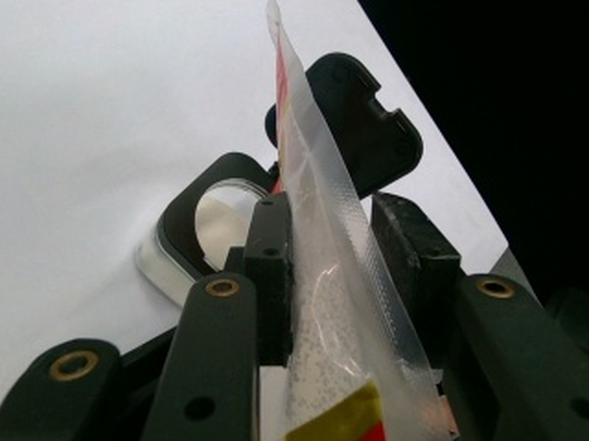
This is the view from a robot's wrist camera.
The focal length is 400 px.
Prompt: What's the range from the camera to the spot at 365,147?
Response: 0.206 meters.

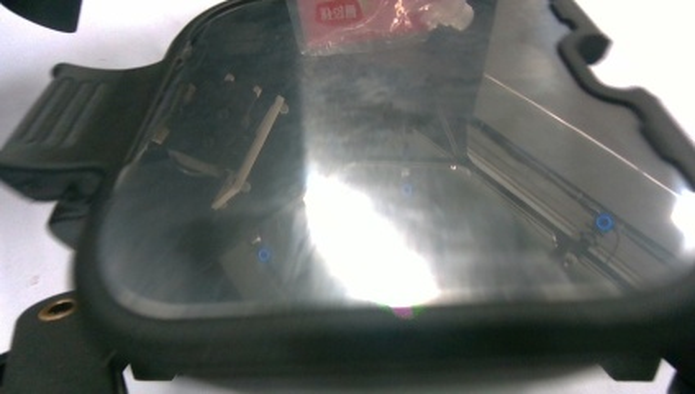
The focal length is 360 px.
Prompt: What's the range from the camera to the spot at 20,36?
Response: 0.265 meters.

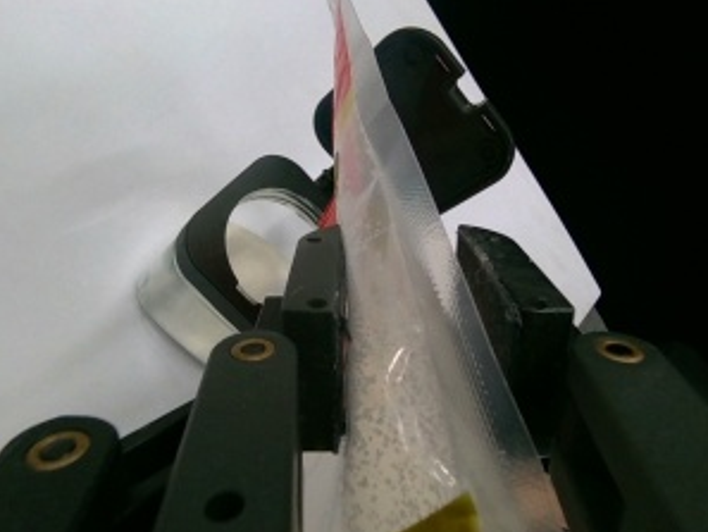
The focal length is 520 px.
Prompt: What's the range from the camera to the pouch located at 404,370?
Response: 0.083 meters.

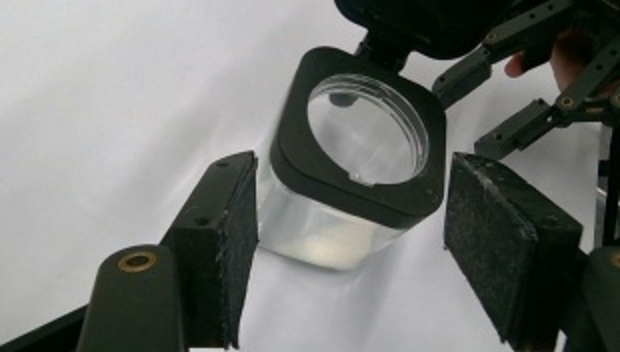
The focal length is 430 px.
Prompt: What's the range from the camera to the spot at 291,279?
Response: 0.224 meters.

